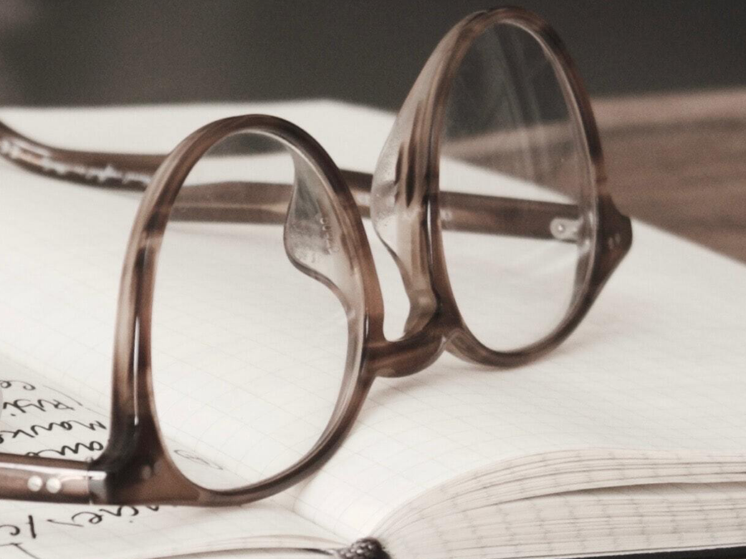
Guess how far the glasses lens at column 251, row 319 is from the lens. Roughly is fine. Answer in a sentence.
The glasses lens at column 251, row 319 has a depth from the camera of 28 centimeters.
